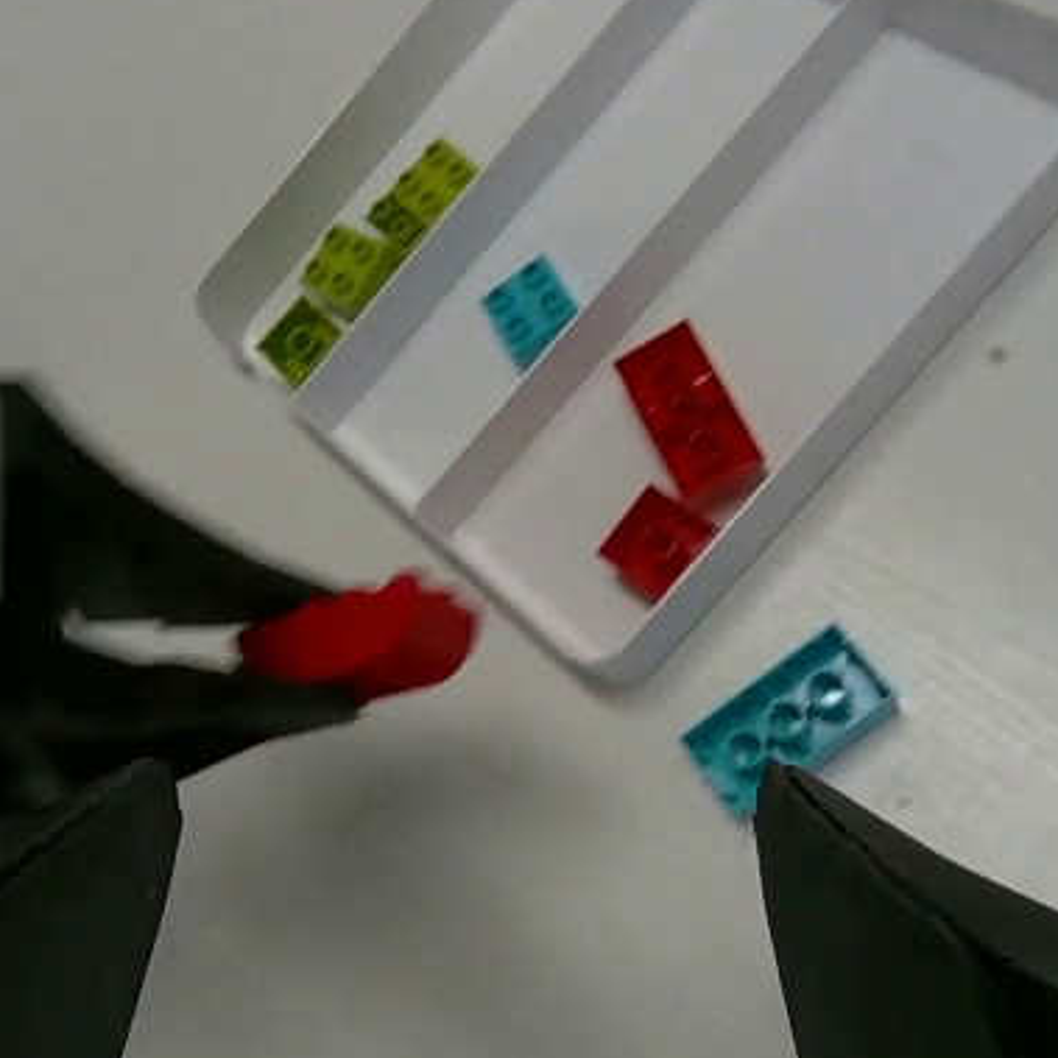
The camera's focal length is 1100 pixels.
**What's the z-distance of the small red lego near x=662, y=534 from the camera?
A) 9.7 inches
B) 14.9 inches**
B)

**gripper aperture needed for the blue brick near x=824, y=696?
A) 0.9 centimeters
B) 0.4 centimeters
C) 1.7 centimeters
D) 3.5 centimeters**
D)

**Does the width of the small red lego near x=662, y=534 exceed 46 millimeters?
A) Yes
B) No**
B)

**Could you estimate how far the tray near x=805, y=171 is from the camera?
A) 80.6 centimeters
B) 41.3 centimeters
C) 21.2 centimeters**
B)

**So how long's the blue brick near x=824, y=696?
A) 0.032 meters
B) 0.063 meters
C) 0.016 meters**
B)

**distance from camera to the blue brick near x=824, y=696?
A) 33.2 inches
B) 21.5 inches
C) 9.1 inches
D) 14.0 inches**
D)

